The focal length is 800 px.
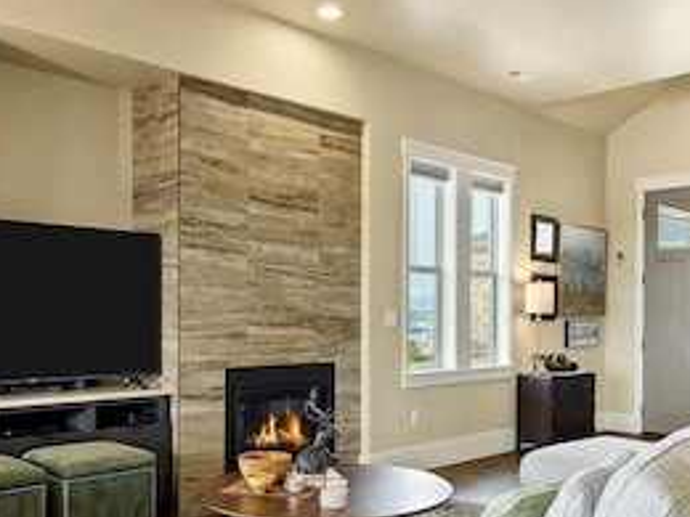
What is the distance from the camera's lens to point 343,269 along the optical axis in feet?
18.3

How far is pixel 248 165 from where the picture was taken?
16.6 feet

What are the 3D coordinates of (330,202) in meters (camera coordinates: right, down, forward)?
(-0.09, -0.36, 5.54)

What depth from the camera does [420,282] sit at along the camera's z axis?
245 inches

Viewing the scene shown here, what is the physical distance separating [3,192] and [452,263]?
3300mm

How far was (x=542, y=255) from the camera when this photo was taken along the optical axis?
23.6 ft

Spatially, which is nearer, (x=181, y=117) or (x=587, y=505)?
(x=587, y=505)

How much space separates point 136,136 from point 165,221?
2.18 feet

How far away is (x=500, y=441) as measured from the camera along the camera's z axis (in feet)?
21.9

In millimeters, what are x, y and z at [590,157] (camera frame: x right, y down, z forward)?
(2458, -979, 7953)

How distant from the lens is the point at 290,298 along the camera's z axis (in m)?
5.23

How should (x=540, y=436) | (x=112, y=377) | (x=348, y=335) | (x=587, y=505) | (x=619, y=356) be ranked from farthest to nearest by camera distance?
(x=619, y=356)
(x=540, y=436)
(x=348, y=335)
(x=112, y=377)
(x=587, y=505)

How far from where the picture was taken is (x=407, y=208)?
6.01m

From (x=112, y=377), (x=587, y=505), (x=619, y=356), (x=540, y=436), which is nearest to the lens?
(x=587, y=505)

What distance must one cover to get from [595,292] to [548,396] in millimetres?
1633

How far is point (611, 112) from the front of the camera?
7756mm

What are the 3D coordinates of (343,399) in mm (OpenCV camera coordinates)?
(0, 991, 5487)

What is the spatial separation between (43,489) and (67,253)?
139 cm

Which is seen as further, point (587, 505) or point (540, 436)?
point (540, 436)

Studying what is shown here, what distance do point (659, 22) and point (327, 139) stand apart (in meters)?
2.25

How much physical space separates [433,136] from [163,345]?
2.76m

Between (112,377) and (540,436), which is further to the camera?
(540,436)

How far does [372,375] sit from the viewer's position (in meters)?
5.66
